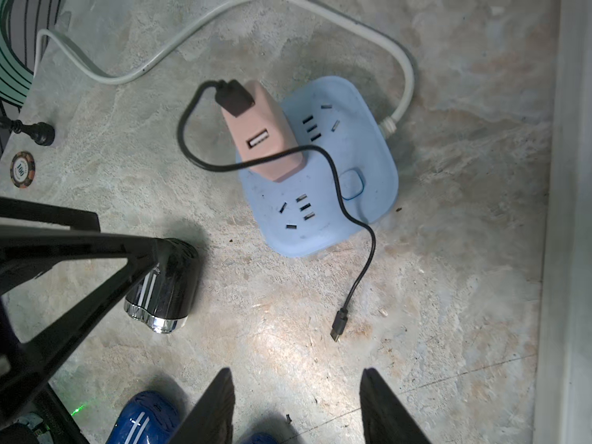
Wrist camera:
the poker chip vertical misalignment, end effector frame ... 12 mm up
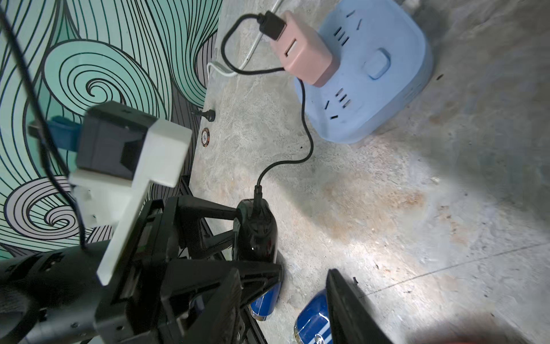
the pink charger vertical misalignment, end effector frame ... 92 mm up
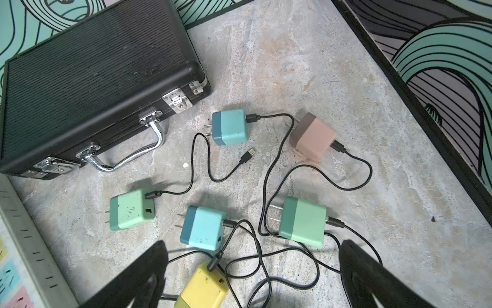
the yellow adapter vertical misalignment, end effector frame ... 117 mm down
